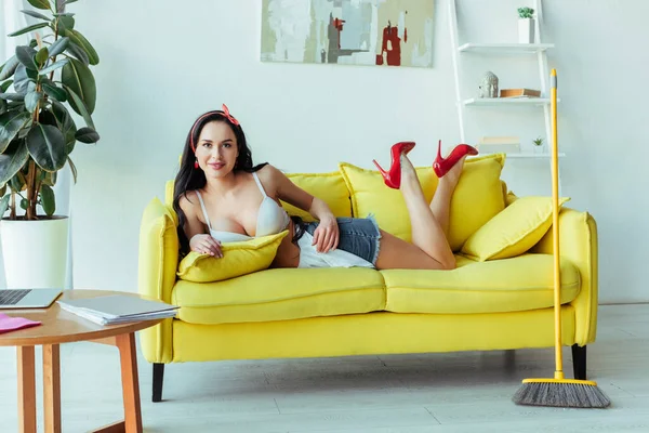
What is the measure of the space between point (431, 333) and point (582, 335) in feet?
1.84

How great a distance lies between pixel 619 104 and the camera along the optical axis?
432 cm

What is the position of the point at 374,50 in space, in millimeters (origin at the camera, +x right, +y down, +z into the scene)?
(263, -870, 4012)

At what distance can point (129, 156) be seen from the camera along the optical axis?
384 cm

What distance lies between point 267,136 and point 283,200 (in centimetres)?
94

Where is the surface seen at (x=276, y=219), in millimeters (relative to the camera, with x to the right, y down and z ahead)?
(-181, 10, 2883)

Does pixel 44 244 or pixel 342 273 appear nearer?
pixel 342 273

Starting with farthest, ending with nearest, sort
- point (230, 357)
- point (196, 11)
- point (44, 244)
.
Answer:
point (196, 11)
point (44, 244)
point (230, 357)

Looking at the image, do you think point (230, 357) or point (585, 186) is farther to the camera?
point (585, 186)

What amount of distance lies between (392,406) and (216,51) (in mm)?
2102

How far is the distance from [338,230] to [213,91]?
130 centimetres

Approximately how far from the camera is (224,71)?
389 cm

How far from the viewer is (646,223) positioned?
4.42m

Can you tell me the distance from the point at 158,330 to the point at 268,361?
0.72 metres

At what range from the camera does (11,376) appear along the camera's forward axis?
298 centimetres

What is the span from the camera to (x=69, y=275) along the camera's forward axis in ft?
12.5

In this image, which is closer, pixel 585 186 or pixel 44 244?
pixel 44 244

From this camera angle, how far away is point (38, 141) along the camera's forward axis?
3.09m

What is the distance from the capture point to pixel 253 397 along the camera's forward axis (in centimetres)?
269

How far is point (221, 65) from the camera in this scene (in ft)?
12.7

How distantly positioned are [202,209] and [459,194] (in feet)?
3.61

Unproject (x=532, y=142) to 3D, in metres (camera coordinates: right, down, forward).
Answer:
(1.15, -0.41, 4.22)

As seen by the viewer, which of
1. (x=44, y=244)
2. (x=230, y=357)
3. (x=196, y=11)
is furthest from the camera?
(x=196, y=11)
